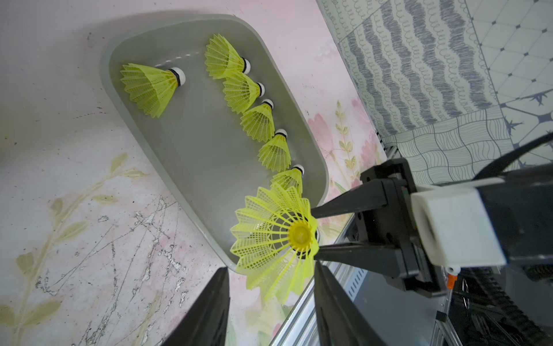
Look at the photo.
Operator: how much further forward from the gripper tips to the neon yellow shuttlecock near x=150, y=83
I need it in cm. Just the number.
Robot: 19.8
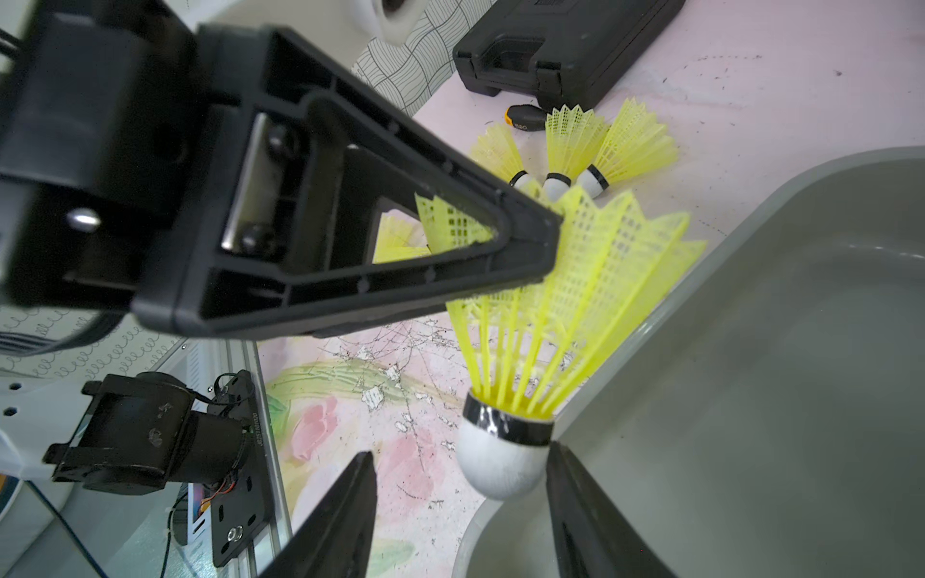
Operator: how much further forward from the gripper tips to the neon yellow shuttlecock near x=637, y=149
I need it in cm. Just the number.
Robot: 22.8
